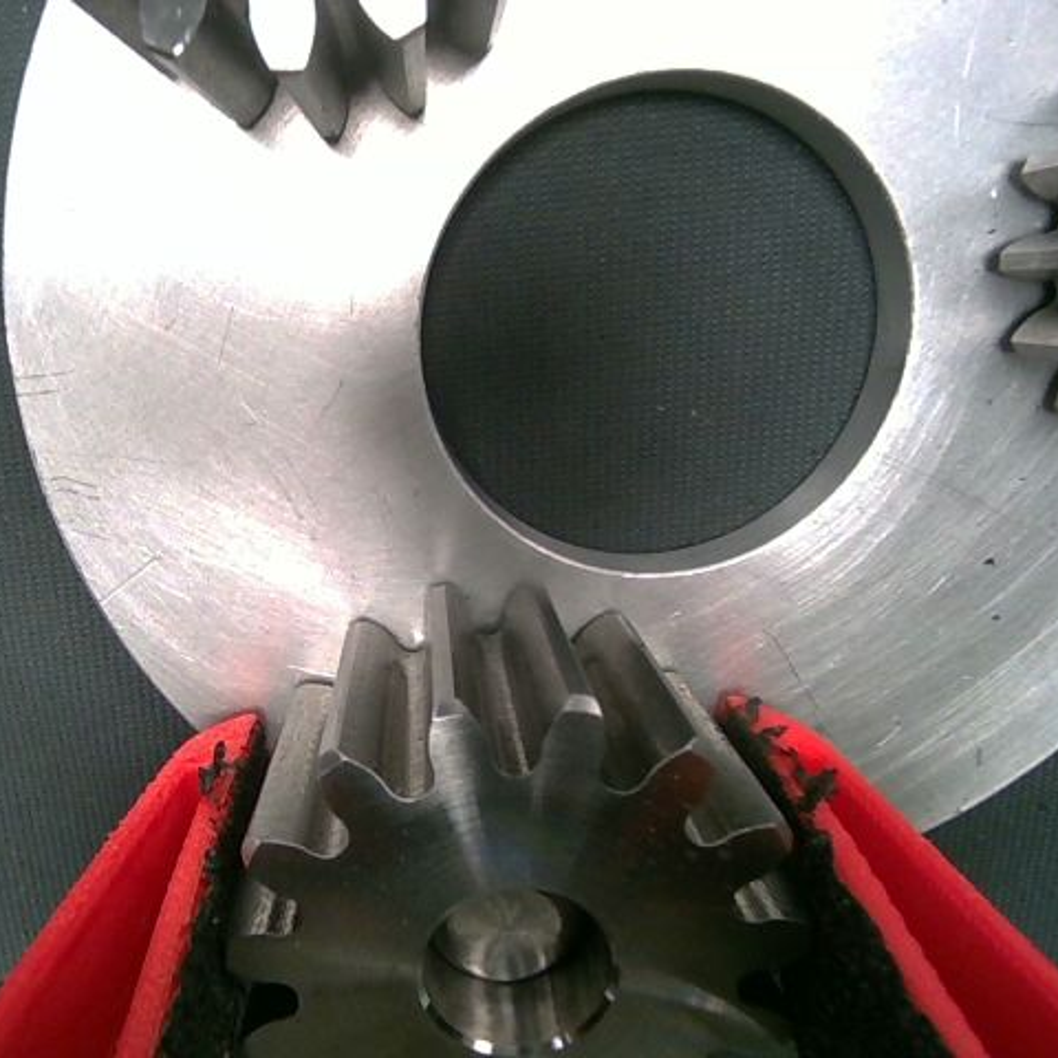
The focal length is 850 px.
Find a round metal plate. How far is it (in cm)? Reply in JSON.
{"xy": [212, 281], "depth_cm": 8.7}
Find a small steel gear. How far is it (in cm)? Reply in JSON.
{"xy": [514, 849], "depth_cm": 7.0}
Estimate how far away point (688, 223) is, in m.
0.091
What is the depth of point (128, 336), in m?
0.088
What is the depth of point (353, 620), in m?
0.096
